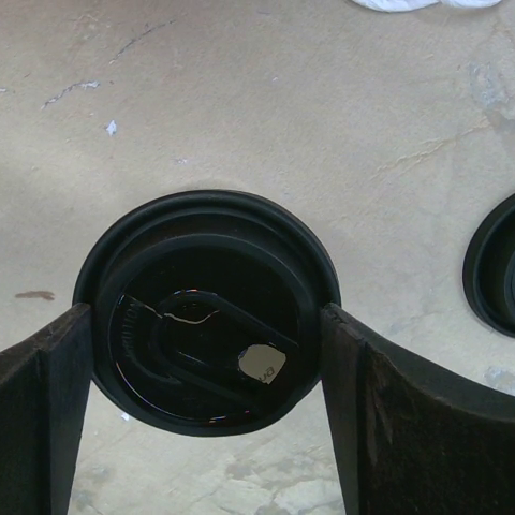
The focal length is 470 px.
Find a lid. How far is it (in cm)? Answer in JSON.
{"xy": [207, 283], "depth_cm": 14.0}
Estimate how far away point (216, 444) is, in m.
0.287
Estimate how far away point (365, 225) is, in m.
0.245
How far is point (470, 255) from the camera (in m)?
0.248
